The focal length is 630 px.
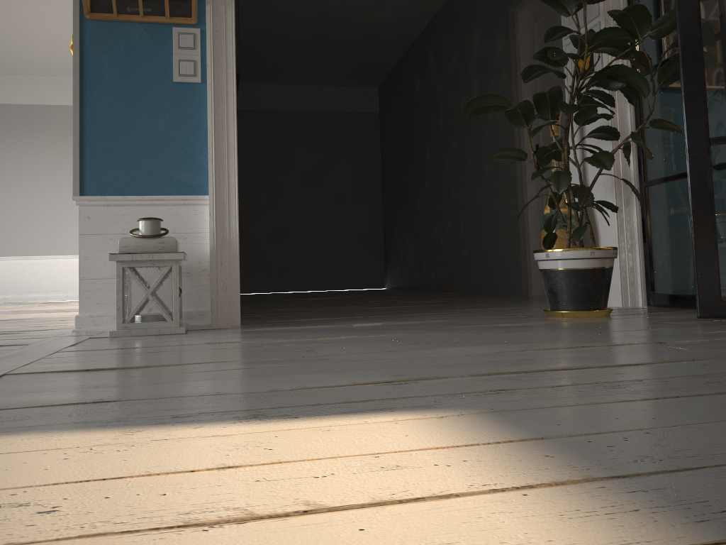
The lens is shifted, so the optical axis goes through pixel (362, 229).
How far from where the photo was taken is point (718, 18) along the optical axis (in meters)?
2.32

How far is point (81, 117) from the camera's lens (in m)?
2.80

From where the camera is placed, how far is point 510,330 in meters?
2.22

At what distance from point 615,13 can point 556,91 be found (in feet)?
1.32

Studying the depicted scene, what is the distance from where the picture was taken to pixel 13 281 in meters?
8.16

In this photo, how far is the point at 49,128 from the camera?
27.6 ft

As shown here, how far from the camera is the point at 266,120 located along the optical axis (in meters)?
9.03

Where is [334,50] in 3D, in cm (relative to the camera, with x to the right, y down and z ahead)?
(-35, -222, 777)

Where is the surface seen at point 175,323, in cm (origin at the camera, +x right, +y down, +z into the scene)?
(-75, 37, 251)

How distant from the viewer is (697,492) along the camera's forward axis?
583 mm

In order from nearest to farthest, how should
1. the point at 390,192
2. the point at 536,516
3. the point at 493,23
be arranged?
the point at 536,516
the point at 493,23
the point at 390,192

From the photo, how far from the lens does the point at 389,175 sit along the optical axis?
28.9 ft

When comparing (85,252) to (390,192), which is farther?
(390,192)

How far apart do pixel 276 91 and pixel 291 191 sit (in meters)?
1.48

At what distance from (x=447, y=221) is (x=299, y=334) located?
4.41 metres

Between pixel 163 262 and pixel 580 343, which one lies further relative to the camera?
pixel 163 262

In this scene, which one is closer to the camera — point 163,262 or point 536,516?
point 536,516

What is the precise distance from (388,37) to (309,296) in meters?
3.22

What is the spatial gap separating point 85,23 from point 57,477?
104 inches

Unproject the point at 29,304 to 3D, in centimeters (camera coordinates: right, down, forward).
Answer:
(-371, 84, 698)

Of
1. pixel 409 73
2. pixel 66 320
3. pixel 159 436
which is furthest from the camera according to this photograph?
pixel 409 73

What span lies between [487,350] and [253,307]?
10.2 ft

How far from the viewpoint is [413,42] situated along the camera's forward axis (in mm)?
7590
